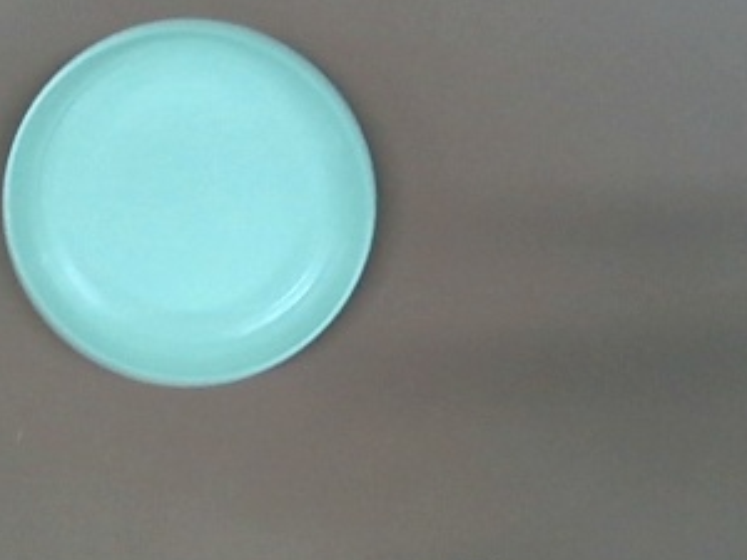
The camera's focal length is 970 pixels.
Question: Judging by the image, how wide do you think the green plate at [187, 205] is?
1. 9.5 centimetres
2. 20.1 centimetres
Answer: 2. 20.1 centimetres

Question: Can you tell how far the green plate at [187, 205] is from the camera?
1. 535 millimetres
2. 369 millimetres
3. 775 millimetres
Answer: 1. 535 millimetres

